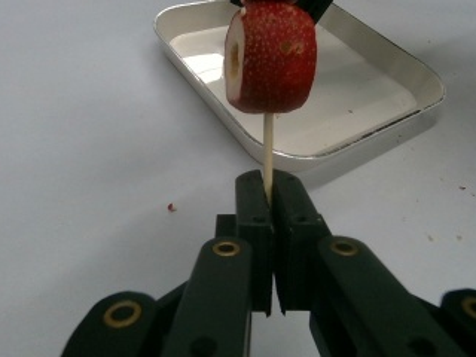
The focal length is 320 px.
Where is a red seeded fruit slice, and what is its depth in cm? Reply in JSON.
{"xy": [272, 57], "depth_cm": 7.8}
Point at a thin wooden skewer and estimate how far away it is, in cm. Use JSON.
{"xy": [268, 153], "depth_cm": 9.2}
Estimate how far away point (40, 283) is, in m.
0.116
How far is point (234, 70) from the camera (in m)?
0.088
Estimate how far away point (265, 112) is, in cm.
8.8
